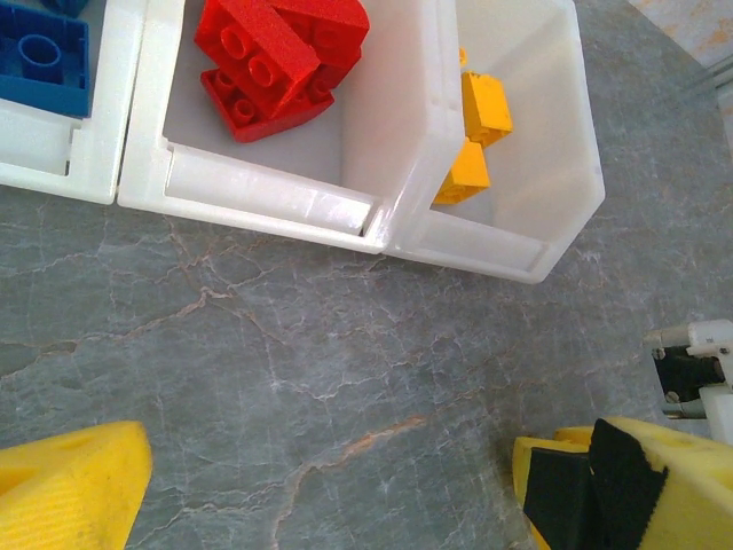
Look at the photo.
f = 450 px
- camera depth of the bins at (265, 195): 189 millimeters
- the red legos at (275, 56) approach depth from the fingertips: 137 millimeters
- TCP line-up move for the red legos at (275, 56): Left 39 millimeters, up 73 millimeters
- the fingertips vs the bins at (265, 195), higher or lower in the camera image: Lower
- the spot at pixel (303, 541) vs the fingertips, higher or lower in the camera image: Lower
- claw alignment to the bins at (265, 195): Left 43 millimeters, up 20 millimeters
